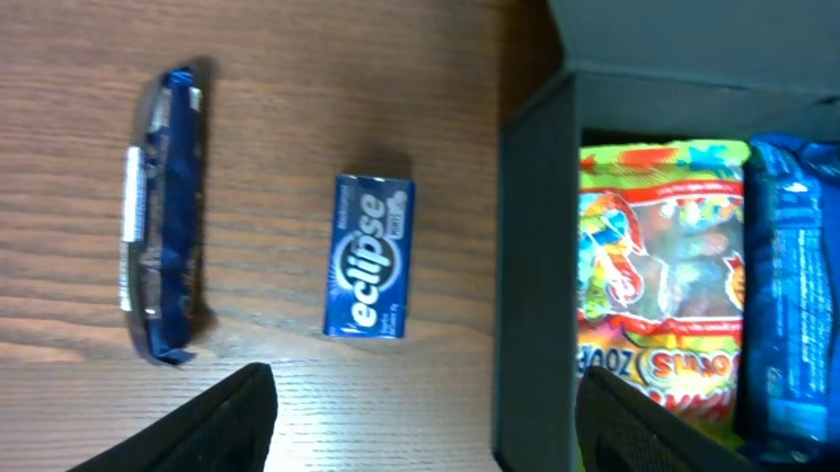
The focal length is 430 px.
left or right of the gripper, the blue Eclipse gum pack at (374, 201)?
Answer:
left
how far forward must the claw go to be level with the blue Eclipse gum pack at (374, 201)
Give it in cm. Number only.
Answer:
12
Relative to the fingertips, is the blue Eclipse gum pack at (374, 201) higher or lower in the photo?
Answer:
higher
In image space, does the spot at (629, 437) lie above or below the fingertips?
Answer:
below
